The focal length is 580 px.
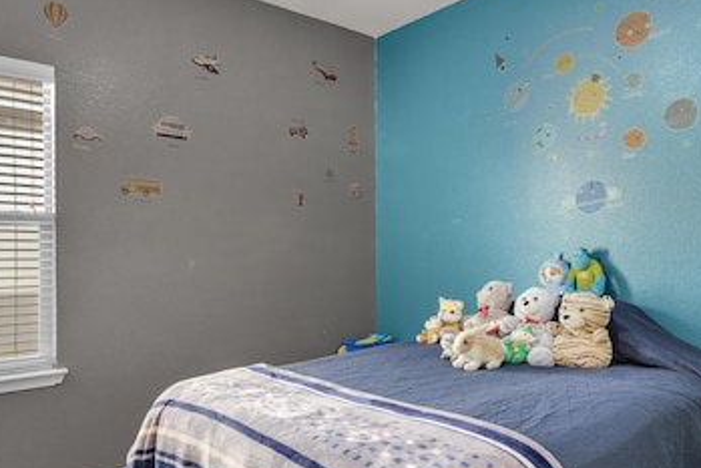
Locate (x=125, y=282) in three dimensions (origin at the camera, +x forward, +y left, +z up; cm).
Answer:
(307, 113, -25)

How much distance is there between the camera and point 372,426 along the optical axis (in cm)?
162

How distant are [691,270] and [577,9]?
139cm

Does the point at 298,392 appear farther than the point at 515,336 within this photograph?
No

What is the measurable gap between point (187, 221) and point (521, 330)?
1.86 m

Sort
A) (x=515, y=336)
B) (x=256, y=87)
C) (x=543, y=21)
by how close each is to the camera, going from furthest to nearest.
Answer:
(x=256, y=87), (x=543, y=21), (x=515, y=336)

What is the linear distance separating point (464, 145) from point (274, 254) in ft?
4.33

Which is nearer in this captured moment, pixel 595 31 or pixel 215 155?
pixel 595 31

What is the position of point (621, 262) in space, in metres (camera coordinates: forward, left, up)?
(2.62, -1.28, -0.13)

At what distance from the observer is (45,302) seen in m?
2.87

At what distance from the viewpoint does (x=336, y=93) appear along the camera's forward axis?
389 centimetres

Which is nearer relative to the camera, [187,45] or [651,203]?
[651,203]

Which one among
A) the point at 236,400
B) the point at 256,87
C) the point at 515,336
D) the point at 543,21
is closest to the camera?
the point at 236,400

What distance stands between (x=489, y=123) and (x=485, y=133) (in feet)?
0.20

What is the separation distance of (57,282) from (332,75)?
2.04 meters

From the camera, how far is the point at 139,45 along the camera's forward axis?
3112 mm

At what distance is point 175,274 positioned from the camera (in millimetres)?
3221

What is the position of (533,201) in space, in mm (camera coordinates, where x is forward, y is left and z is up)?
(3021, -980, 170)

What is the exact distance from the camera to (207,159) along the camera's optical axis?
333 centimetres

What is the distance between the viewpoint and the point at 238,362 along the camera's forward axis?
344 cm

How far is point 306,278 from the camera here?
3716mm

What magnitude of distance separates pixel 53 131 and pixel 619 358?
2.79m

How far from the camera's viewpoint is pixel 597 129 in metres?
2.72
